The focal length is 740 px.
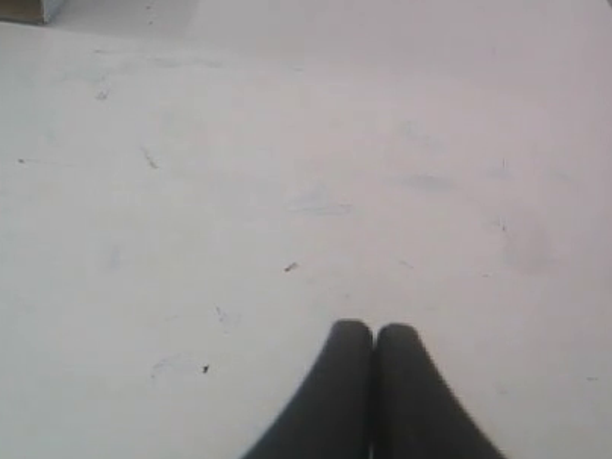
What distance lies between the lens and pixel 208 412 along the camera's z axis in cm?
29.5

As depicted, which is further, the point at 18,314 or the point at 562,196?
the point at 562,196

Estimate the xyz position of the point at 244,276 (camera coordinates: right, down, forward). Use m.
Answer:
(-0.028, 0.021, 0.348)

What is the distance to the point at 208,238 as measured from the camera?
0.36 metres

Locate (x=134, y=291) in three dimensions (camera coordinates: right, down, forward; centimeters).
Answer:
(-7.4, 2.7, 33.7)

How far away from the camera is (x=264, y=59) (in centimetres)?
50.2

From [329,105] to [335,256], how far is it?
0.14 meters

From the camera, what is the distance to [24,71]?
18.09 inches

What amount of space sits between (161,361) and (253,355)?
0.04 m

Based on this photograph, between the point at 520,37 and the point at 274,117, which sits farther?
the point at 520,37

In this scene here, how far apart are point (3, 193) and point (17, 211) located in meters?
0.02

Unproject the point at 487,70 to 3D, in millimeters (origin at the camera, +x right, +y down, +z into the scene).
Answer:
(131, -115, 526)

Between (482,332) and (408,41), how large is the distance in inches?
11.21

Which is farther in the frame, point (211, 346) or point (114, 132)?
point (114, 132)

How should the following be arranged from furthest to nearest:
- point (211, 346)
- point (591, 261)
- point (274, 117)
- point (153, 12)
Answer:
point (153, 12) → point (274, 117) → point (591, 261) → point (211, 346)

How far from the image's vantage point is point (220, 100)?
45.7 centimetres

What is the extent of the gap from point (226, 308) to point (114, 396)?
59 mm

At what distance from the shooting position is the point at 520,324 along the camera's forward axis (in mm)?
339

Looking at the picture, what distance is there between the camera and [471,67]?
52.8cm

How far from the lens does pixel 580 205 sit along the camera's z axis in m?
0.41

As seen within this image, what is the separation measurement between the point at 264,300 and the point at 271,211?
0.201 feet

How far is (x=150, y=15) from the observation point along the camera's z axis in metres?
0.53

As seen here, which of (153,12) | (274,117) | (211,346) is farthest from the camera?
(153,12)
